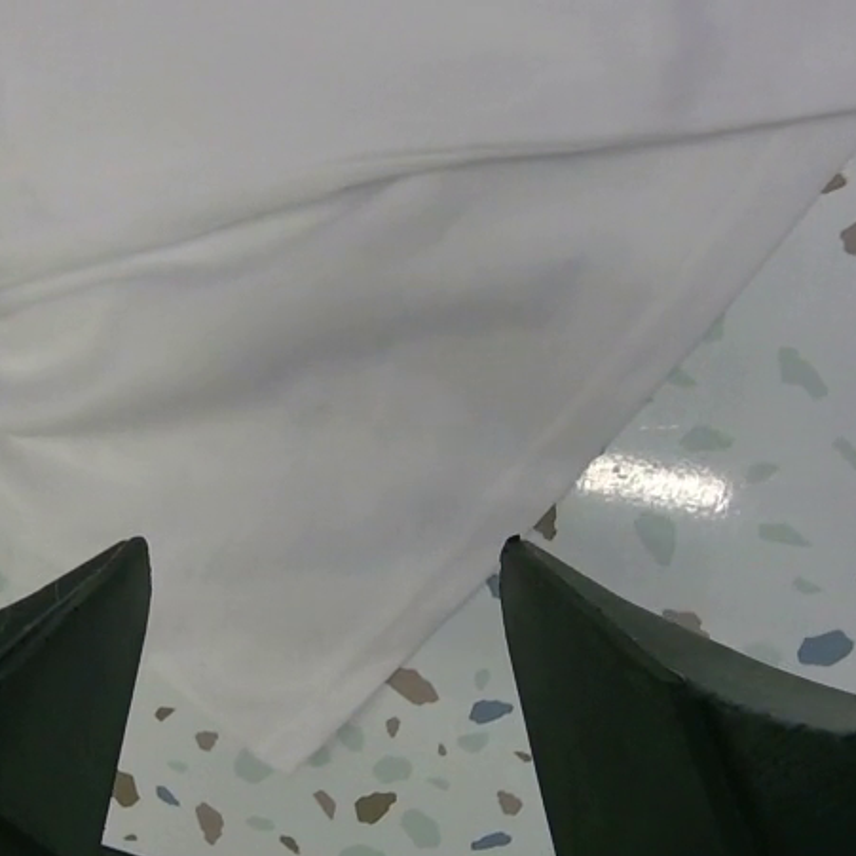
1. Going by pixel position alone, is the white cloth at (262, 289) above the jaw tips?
yes
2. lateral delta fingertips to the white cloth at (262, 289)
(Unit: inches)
left: 0.8 in
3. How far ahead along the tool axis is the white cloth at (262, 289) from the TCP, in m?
0.118 m
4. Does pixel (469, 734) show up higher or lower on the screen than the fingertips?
lower
